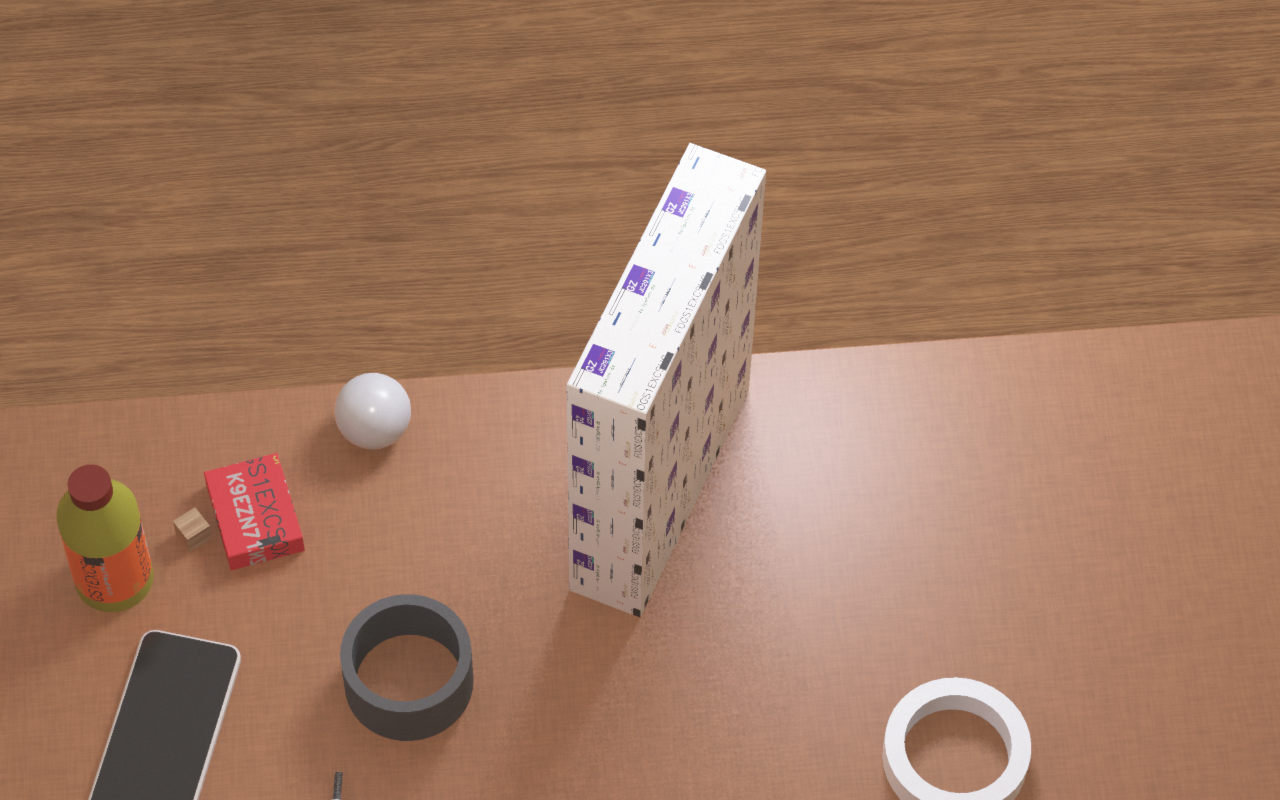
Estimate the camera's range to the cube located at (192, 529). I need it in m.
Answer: 2.4m
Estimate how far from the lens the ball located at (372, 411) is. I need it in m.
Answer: 2.5m
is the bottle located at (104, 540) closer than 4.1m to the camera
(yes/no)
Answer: yes
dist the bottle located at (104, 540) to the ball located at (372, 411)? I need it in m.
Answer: 0.2m
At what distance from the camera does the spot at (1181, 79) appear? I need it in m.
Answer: 3.8m
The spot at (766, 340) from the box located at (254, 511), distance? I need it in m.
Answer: 1.2m
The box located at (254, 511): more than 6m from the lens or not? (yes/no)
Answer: no
